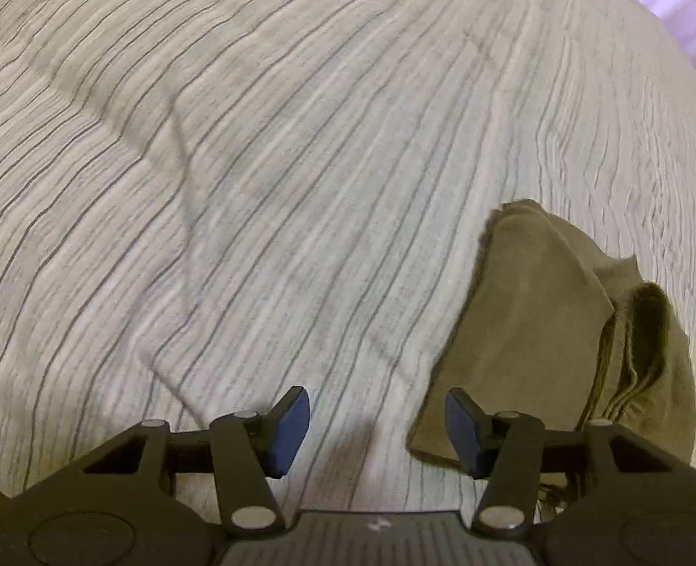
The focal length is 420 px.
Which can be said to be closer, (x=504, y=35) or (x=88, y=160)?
(x=88, y=160)

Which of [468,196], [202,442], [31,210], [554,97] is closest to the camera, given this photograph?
[202,442]

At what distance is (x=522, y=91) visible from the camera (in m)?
0.339

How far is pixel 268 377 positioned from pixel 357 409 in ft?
0.149

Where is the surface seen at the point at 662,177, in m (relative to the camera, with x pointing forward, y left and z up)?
(0.436, -0.408, 0.148)

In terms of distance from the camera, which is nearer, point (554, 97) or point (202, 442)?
point (202, 442)

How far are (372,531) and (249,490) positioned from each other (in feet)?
0.085

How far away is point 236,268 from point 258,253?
0.044ft

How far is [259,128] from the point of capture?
0.220 m

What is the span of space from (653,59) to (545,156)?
0.647 m

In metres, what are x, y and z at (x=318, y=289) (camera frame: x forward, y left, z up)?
(0.209, 0.015, -0.003)

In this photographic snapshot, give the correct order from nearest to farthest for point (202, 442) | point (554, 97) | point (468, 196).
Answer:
point (202, 442)
point (468, 196)
point (554, 97)

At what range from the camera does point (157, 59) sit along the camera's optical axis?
0.678ft

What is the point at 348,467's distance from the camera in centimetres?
18.6

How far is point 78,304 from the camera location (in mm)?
158

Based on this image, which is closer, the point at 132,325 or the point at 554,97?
the point at 132,325

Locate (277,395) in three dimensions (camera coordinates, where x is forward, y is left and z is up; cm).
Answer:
(18.5, 3.2, -5.0)

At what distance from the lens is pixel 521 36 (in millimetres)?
379

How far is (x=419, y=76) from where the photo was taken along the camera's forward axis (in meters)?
0.286

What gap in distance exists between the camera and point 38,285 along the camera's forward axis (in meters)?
0.152

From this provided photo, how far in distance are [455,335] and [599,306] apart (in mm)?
123

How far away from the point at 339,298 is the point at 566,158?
0.263 m

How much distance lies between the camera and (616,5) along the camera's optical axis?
2.092 ft
